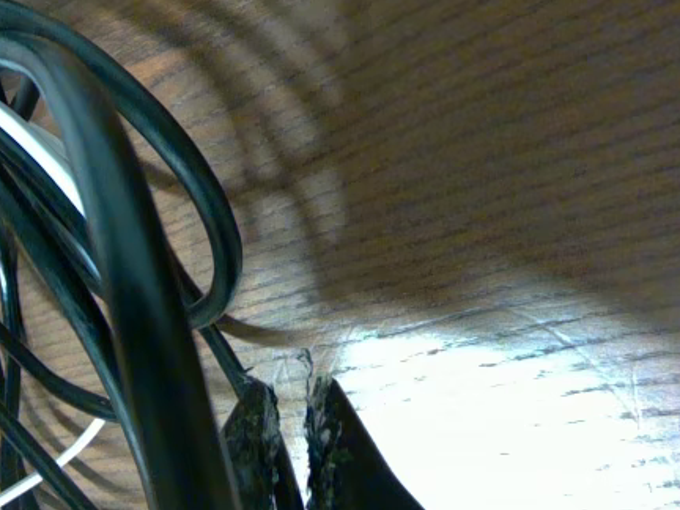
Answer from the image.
Prompt: How far off is the surface at [484, 180] from whoever took this picture, in mm?
Response: 107 millimetres.

Prompt: How far off is the surface at [140, 66] from whoever took this picture, in mm?
Response: 120 millimetres.

Prompt: How far off is the surface at [575, 41] from whoever took this picture, in mm?
Response: 97 millimetres.

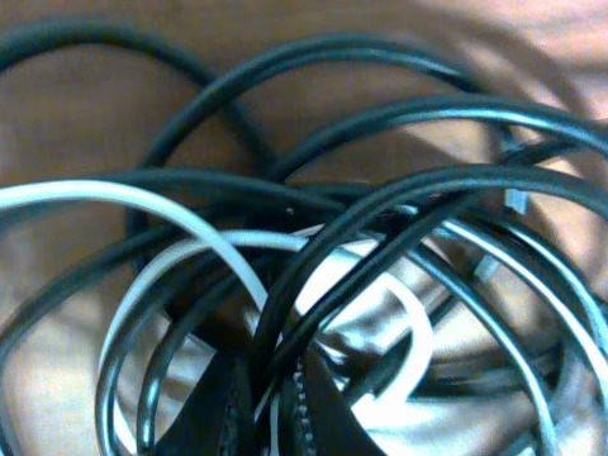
Prompt: How far off is the surface at [69, 316] from whoever took this picture, in mm?
Response: 93 millimetres.

Prompt: How far off is the surface at [41, 84] from whoever took this picture, in mm?
Response: 76 millimetres.

Prompt: How far off is the surface at [203, 63] from whoever took this picture, in mm?
Response: 81 millimetres.

